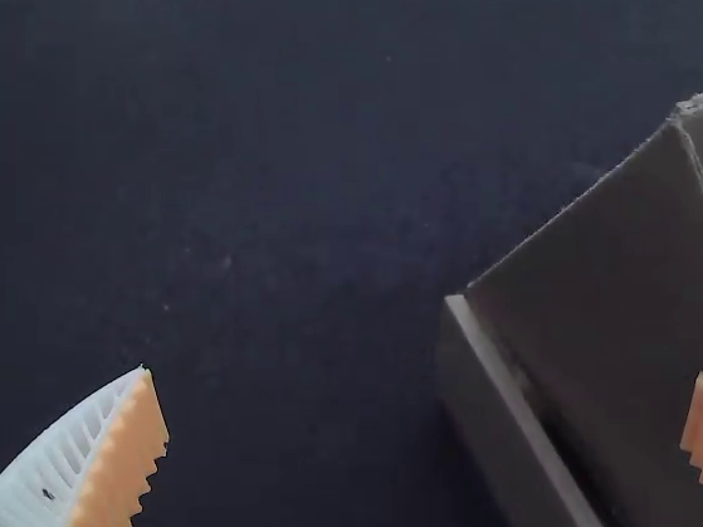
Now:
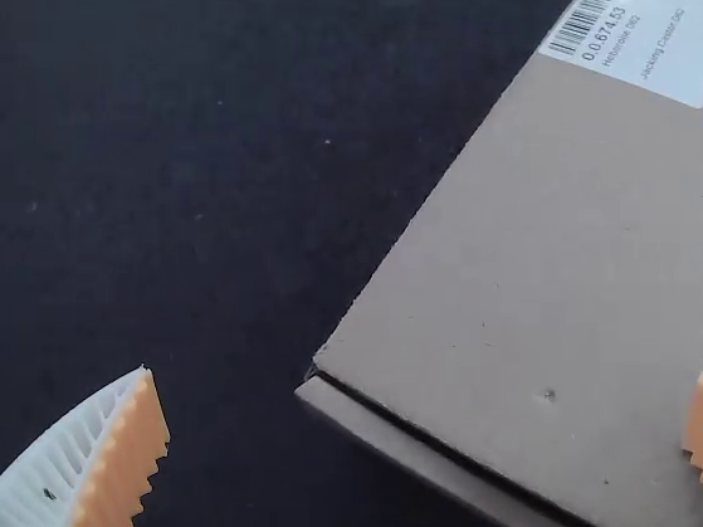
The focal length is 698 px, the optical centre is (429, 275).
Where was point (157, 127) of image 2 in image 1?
[363, 229]
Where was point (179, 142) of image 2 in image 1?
[382, 249]
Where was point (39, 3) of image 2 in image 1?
[244, 64]
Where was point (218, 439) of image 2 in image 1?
[377, 509]
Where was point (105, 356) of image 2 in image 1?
[281, 416]
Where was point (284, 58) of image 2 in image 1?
[486, 200]
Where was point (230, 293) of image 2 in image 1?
[412, 392]
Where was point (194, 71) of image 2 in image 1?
[402, 187]
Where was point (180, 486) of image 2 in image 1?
out of view
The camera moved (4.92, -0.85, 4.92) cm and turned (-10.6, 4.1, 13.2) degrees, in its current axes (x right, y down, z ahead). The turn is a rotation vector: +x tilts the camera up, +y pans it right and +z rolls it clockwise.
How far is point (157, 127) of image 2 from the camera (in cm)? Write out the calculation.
Same point in image 1: (363, 229)
Lens distortion: too large to triangulate
Depth ≈ 26.6 cm
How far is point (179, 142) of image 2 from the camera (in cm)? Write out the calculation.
Same point in image 1: (382, 249)
Lens distortion: too large to triangulate
Depth ≈ 26.3 cm
